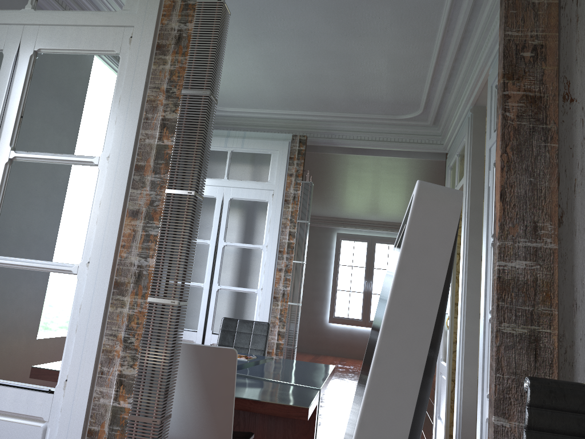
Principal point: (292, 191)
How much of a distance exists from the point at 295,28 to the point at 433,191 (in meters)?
3.53

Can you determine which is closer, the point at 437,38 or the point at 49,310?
the point at 49,310

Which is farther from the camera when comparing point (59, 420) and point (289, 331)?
point (289, 331)

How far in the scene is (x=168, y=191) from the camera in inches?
74.1

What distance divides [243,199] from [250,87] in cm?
115

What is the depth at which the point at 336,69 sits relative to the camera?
414 cm

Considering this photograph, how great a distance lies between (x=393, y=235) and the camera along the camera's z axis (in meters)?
11.3

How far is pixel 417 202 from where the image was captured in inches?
9.5

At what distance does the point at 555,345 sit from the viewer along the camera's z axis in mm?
1513

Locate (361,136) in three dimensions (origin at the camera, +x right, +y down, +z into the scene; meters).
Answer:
(0.73, -0.58, 5.37)

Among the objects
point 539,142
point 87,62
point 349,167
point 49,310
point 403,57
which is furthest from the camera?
point 349,167

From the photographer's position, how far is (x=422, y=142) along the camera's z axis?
5254 millimetres

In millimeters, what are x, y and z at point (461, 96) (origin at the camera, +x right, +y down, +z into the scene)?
(1386, -772, 4140)

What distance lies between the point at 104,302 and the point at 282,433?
4.71 feet

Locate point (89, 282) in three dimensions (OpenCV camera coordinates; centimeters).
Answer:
(-76, 34, 189)

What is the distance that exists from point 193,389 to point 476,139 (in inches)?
114

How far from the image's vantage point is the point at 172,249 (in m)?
1.91

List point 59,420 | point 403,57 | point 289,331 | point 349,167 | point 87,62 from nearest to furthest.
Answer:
point 59,420, point 87,62, point 403,57, point 289,331, point 349,167

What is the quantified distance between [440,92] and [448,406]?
262 centimetres

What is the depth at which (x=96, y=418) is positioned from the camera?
1.77 meters

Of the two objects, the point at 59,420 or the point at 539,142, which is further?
the point at 59,420

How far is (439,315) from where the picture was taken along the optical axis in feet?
0.79

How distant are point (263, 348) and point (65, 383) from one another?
2510 millimetres
